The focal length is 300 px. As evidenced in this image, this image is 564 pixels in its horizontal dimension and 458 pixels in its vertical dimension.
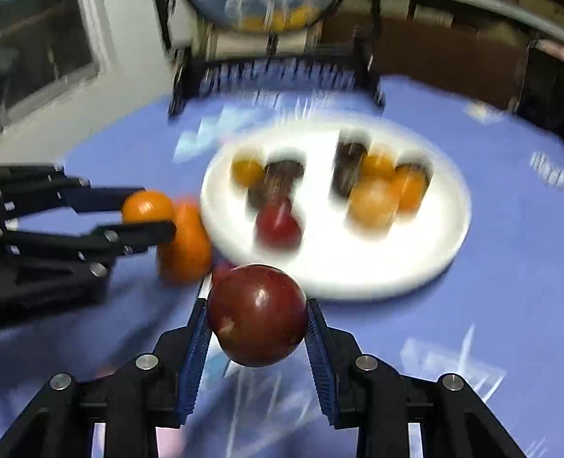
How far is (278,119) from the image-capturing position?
0.444 m

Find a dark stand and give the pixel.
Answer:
[271,71]

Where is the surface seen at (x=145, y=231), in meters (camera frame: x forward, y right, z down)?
(0.152, -0.076, 0.001)

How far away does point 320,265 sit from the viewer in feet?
0.758

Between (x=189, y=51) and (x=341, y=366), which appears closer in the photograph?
(x=341, y=366)

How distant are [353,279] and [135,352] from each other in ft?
0.567

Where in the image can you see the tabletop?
(521,313)

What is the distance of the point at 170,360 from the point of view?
0.076 m

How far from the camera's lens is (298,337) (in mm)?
107

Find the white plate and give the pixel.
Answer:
(425, 259)

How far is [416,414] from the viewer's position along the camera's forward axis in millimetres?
64

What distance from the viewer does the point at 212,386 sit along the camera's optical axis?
17.0cm

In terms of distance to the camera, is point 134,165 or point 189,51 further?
point 189,51

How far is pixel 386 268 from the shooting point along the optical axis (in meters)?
0.225

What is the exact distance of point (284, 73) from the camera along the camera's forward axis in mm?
509

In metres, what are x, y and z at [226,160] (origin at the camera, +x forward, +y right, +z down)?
(0.306, -0.058, -0.073)

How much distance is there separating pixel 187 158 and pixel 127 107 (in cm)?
117.5

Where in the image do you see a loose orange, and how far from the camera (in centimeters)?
(184, 245), 21.1 centimeters

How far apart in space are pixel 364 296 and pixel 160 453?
181mm

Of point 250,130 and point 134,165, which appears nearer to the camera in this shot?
point 134,165

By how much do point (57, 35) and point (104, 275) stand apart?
1502 millimetres
